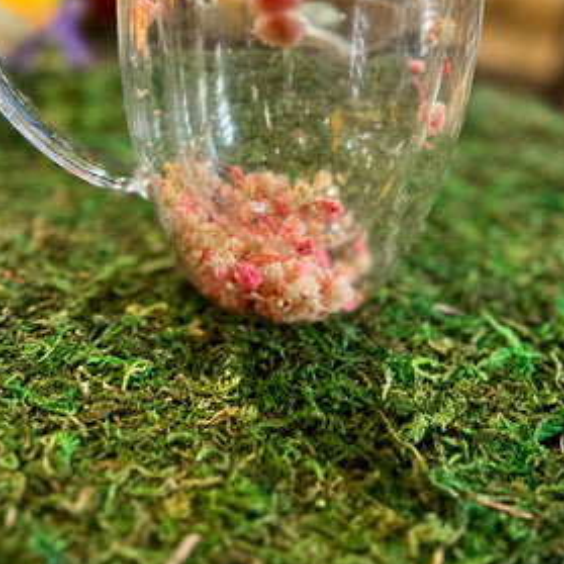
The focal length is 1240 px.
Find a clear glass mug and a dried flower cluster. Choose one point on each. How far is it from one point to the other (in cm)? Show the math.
Clear glass mug: at (277, 65), depth ≈ 29.5 cm
Dried flower cluster: at (265, 241), depth ≈ 29.7 cm
Offset across the image ≈ 4.2 cm
Depth offset = 29.7 - 29.5 = 0.2 cm
Distance = sqrt(offset across the image^2 + depth offset^2) = sqrt(4.2^2 + 0.2^2) = 4.2 cm
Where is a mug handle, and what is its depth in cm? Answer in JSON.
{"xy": [7, 83], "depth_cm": 29.9}
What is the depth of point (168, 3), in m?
0.285
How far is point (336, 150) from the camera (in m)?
0.298
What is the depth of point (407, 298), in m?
0.330
